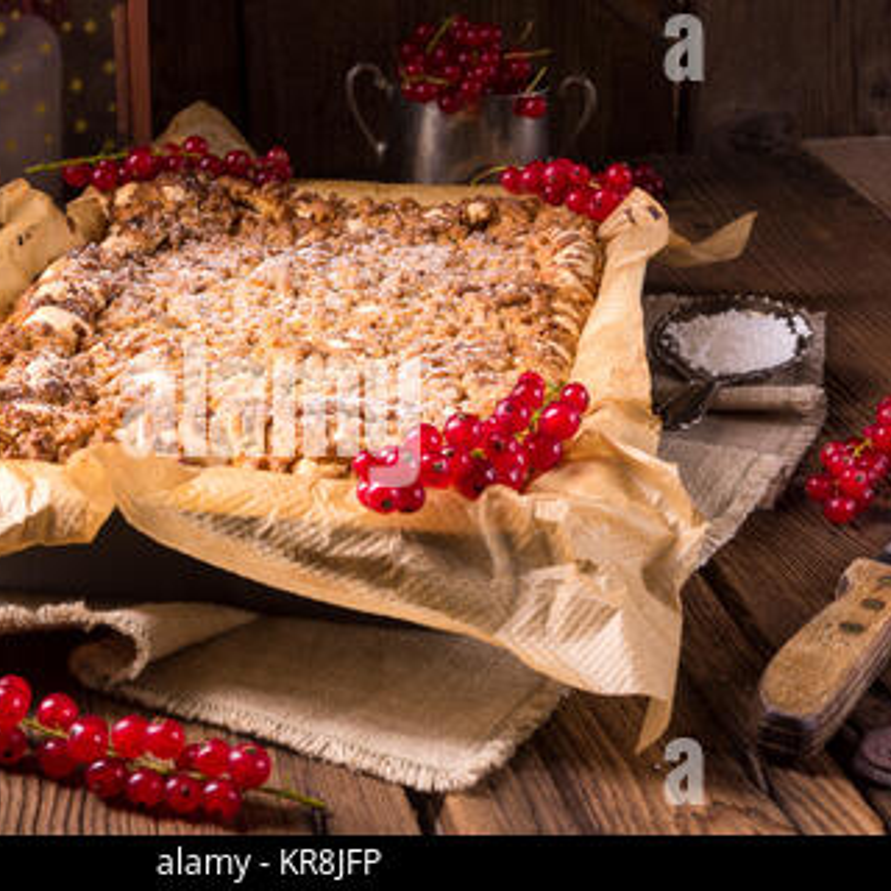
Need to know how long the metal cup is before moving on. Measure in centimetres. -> 10.2 centimeters.
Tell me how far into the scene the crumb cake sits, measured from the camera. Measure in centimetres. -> 104.4 centimeters.
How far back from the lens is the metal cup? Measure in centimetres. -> 126.9 centimeters.
